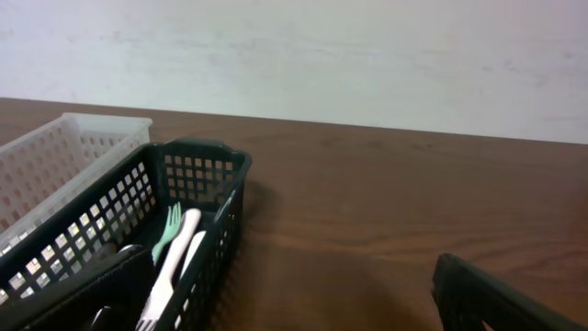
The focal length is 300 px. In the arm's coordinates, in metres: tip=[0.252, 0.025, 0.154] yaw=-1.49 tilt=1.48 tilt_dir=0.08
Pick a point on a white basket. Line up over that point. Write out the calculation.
White basket: pixel (56, 160)
Spot straight below the gripper: below the image
Offset right in the image ≈ -0.285 m
Offset up in the image ≈ 0.243 m
Image right, in the arm's axes = (cos(yaw), sin(yaw)) = (cos(-1.49), sin(-1.49)) = (0.081, -0.997)
Image up, in the arm's axes = (-sin(yaw), cos(yaw)) = (0.997, 0.081)
Move = offset right * image right + offset up * image up = -0.285 * (0.081, -0.997) + 0.243 * (0.997, 0.081) = (0.219, 0.304) m
Target = tip + move = (0.252, 0.025) + (0.219, 0.304) = (0.471, 0.329) m
Length of the move = sqrt(0.219^2 + 0.304^2) = 0.375 m
Already lined up (within 0.02 m)? 0.375 >= 0.02, so no
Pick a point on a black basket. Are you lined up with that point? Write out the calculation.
Black basket: pixel (188, 170)
Spot straight below the gripper: below the image
Offset right in the image ≈ -0.127 m
Offset up in the image ≈ 0.242 m
Image right, in the arm's axes = (cos(yaw), sin(yaw)) = (cos(-1.49), sin(-1.49)) = (0.081, -0.997)
Image up, in the arm's axes = (-sin(yaw), cos(yaw)) = (0.997, 0.081)
Move = offset right * image right + offset up * image up = -0.127 * (0.081, -0.997) + 0.242 * (0.997, 0.081) = (0.231, 0.146) m
Target = tip + move = (0.252, 0.025) + (0.231, 0.146) = (0.483, 0.171) m
Length of the move = sqrt(0.231^2 + 0.146^2) = 0.273 m
Lined up (within 0.02 m)? 0.273 >= 0.02, so no
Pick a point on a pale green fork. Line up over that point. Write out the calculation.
Pale green fork: pixel (175, 212)
Spot straight below the gripper: below the image
Offset right in the image ≈ -0.139 m
Offset up in the image ≈ 0.207 m
Image right, in the arm's axes = (cos(yaw), sin(yaw)) = (cos(-1.49), sin(-1.49)) = (0.081, -0.997)
Image up, in the arm's axes = (-sin(yaw), cos(yaw)) = (0.997, 0.081)
Move = offset right * image right + offset up * image up = -0.139 * (0.081, -0.997) + 0.207 * (0.997, 0.081) = (0.195, 0.155) m
Target = tip + move = (0.252, 0.025) + (0.195, 0.155) = (0.447, 0.180) m
Length of the move = sqrt(0.195^2 + 0.155^2) = 0.249 m
Already lined up (within 0.02 m)? 0.249 >= 0.02, so no
